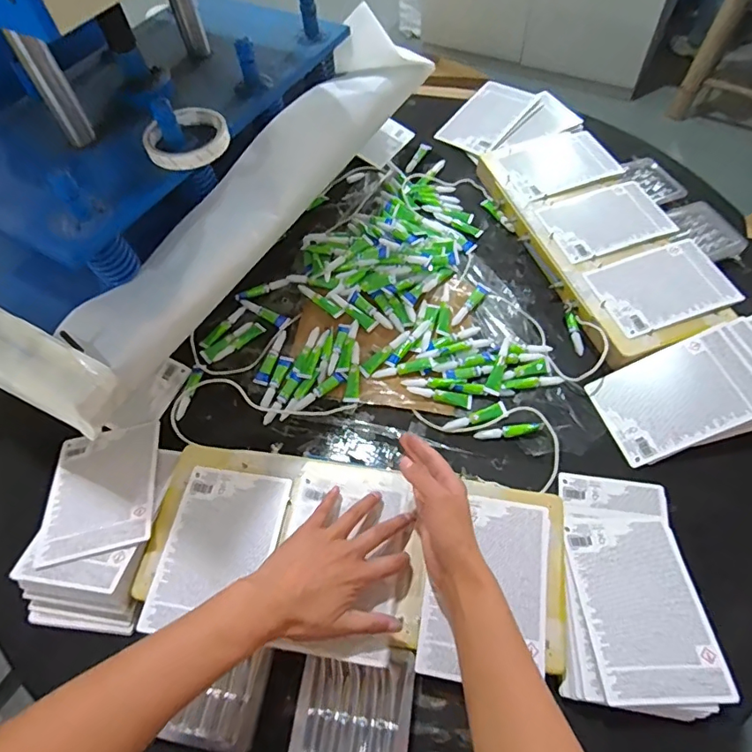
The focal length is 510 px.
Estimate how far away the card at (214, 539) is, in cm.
52.9
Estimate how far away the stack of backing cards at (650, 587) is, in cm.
51.0
